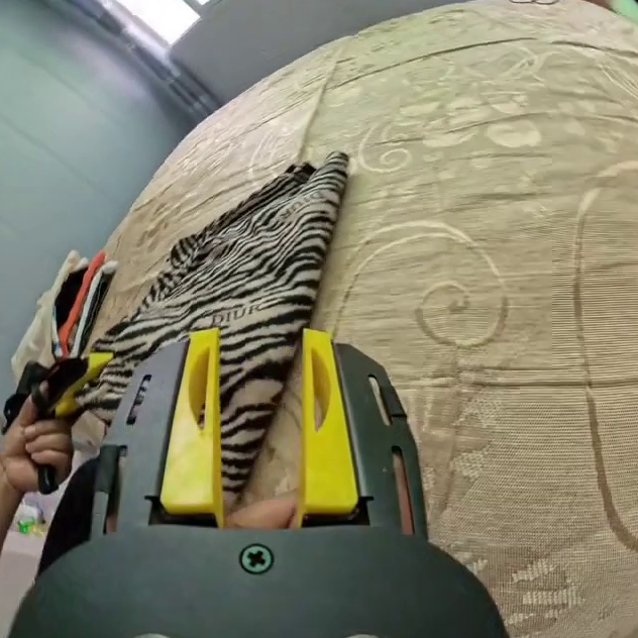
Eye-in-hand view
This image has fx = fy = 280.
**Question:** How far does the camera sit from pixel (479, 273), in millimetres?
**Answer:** 219 mm.

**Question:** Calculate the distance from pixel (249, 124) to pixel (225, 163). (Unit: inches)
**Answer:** 10.1 in.

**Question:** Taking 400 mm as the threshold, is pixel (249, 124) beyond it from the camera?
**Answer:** Yes.

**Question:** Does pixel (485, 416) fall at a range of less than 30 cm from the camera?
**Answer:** Yes.

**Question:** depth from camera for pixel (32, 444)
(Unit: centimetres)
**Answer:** 21.9 cm.

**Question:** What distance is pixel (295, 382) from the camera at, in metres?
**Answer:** 0.251 m.

